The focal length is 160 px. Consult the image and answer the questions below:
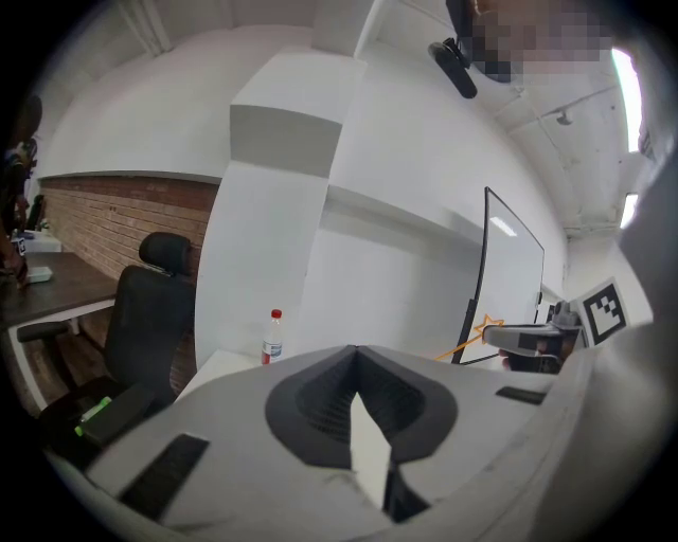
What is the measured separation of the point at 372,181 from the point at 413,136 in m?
0.415

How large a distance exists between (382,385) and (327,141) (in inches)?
23.38

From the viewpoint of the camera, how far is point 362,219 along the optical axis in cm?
75.3

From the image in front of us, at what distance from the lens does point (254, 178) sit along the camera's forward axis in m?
0.474

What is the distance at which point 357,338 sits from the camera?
772 mm

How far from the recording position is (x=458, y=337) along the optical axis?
3.163 feet

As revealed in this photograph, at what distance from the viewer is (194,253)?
0.592 m

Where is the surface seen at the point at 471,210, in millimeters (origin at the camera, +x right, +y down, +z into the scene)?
(768, -346, 761)

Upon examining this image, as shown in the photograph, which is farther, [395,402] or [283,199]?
[283,199]

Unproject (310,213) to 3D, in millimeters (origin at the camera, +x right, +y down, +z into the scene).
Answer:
(-107, -189, 524)

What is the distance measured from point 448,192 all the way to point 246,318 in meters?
1.087

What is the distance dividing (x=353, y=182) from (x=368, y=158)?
0.471ft

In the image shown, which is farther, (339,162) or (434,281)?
(434,281)

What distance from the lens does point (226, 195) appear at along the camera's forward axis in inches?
17.94

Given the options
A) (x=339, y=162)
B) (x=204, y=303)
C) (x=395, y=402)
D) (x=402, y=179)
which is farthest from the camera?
(x=402, y=179)

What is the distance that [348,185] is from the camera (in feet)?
1.894

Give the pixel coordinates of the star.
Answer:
(489, 325)

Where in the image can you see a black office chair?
[148, 319]

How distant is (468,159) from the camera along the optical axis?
29.83 inches
